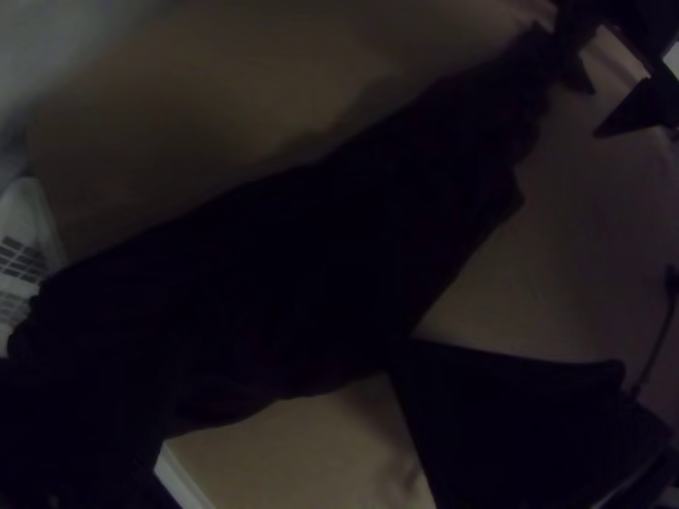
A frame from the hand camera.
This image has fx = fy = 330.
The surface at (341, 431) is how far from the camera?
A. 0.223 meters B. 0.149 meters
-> A
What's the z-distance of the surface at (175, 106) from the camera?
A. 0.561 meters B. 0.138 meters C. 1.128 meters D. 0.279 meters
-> D
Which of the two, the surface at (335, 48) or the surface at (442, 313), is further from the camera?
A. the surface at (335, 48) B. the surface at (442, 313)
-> A
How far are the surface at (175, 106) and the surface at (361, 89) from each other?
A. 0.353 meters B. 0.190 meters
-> B
